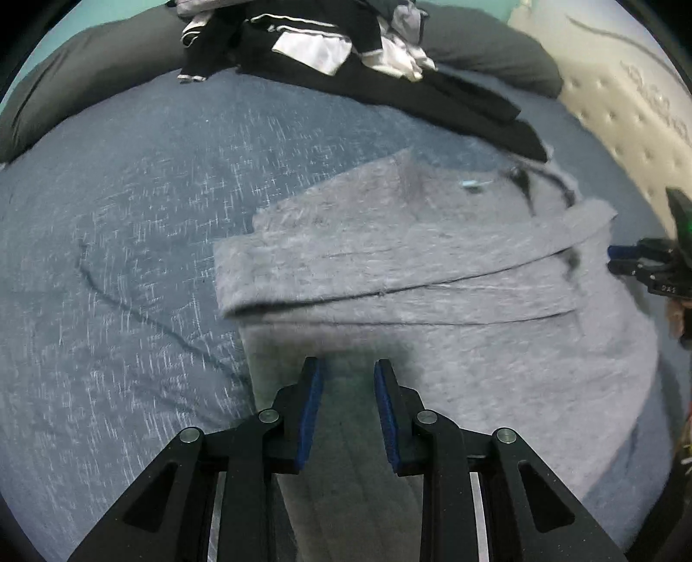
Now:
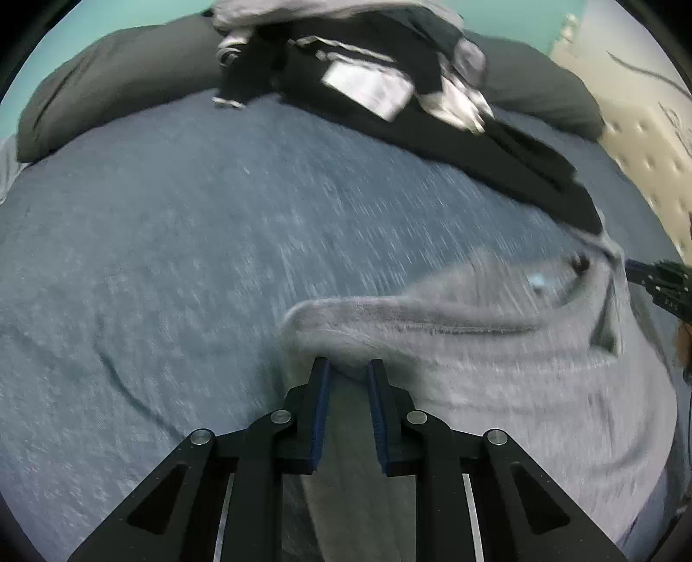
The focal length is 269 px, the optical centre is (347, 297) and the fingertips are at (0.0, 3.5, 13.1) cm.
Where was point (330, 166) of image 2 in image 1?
[277, 111]
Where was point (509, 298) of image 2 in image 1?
[438, 191]
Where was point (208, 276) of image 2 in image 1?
[173, 192]
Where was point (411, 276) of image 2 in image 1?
[339, 172]
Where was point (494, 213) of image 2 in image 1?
[428, 139]
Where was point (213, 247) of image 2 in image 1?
[178, 174]
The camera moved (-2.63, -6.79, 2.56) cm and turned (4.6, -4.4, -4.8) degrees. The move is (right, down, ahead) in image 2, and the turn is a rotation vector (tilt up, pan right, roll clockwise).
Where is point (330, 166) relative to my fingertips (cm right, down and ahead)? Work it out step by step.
In image 1: (277, 111)
Lens distortion: too large to triangulate
Depth ~ 23.9 cm
Right of the camera ~ -1.7 cm
Down from the camera ~ -12.8 cm
From the fingertips = (right, down, depth) - fingertips = (-1.7, -12.8, 23.9) - (0.0, 3.5, 13.1) = (-1.7, -16.3, 10.8) cm
Would the fingertips close on that exact spot? no
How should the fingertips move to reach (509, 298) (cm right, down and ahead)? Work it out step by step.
In image 1: (438, 191)
Lens distortion: too large to triangulate
Depth ~ 17.3 cm
Right of the camera ~ 12.0 cm
Down from the camera ~ 0.1 cm
From the fingertips = (right, down, depth) - fingertips = (12.0, 0.1, 17.3) - (0.0, 3.5, 13.1) = (12.0, -3.4, 4.2) cm
Would the fingertips close on that exact spot? no
